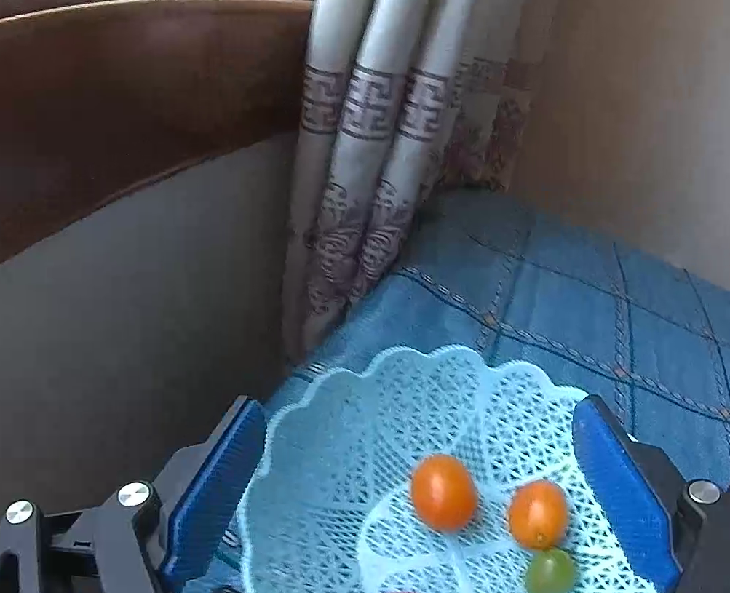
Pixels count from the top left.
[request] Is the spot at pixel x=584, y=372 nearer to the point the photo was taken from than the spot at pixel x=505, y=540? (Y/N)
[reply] N
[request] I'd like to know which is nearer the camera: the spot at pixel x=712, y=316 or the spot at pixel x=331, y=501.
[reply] spot at pixel x=331, y=501
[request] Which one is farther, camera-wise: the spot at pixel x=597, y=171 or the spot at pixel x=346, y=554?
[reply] spot at pixel x=597, y=171
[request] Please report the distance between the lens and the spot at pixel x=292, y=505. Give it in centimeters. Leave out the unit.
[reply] 19.3
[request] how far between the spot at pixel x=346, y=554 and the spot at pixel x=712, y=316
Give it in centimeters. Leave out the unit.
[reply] 50.6
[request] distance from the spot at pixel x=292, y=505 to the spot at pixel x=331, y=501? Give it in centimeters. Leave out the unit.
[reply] 3.0
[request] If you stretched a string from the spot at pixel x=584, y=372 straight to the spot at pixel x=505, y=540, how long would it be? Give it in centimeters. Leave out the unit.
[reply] 17.4
